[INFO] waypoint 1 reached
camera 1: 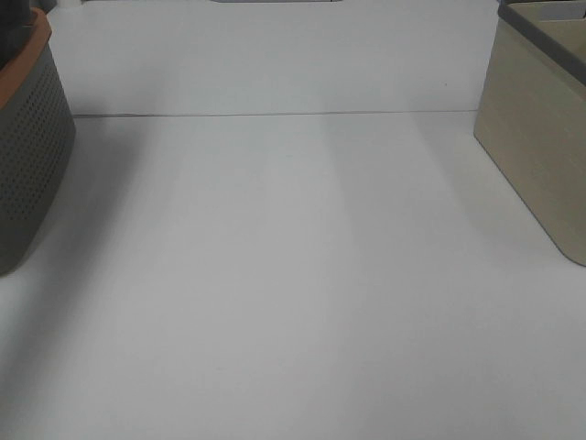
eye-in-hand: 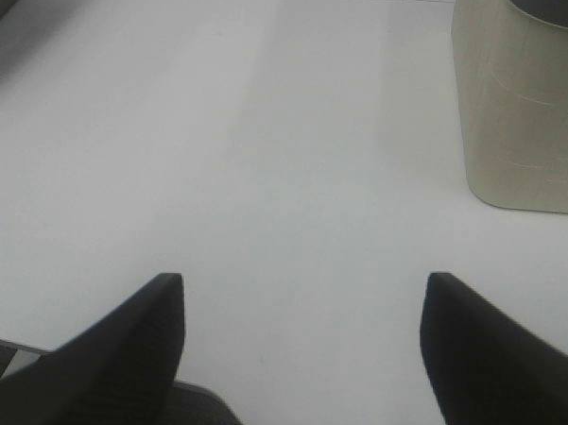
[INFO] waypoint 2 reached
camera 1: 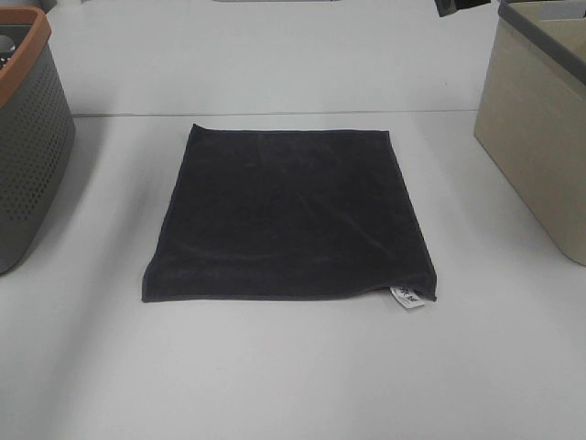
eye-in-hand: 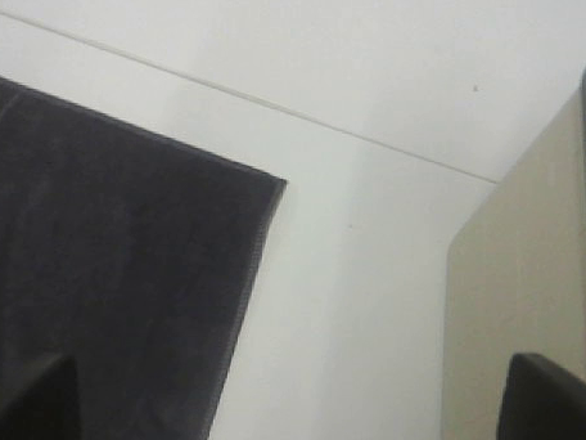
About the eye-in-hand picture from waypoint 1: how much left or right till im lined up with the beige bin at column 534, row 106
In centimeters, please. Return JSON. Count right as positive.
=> {"right_cm": 16.5}
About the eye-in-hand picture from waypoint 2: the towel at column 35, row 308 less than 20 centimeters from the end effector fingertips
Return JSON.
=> {"estimate": false}
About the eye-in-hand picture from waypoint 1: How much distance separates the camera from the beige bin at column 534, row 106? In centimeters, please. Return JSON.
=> {"estimate_cm": 33.1}
